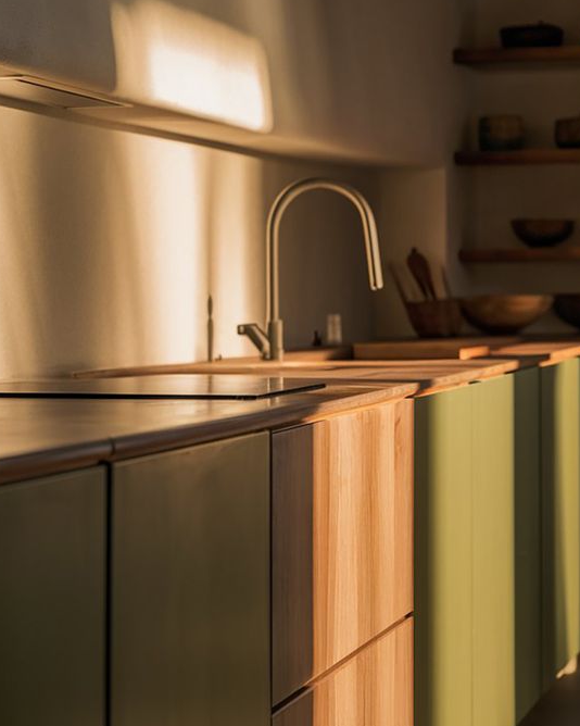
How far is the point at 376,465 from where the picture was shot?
8.09 ft

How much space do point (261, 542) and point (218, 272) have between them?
1.87 metres

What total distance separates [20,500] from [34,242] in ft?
5.15

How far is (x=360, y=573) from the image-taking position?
2379mm

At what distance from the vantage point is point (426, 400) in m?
2.77

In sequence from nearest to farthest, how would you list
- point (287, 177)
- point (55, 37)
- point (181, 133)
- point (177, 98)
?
1. point (55, 37)
2. point (177, 98)
3. point (181, 133)
4. point (287, 177)

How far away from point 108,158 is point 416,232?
1893 mm

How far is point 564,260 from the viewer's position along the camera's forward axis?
5114 mm

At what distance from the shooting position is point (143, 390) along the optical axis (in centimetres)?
248

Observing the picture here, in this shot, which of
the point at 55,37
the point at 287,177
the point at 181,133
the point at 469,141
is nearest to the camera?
the point at 55,37

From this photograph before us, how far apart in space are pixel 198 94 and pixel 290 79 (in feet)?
1.80

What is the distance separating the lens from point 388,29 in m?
4.34

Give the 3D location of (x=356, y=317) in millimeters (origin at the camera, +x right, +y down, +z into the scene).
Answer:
(197, -133, 4786)

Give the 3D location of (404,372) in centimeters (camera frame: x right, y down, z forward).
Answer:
(21, 2, 301)

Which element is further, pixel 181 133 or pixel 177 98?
pixel 181 133

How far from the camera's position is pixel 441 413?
2858 millimetres

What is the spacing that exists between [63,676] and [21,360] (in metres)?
1.45

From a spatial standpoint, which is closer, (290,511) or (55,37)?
(290,511)

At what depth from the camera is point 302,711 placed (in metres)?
2.14

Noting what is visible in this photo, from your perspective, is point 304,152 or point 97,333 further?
point 304,152

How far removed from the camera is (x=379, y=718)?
247 centimetres

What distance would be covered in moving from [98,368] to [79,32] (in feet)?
2.53

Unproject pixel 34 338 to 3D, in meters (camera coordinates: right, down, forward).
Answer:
(-0.46, -0.04, 2.90)
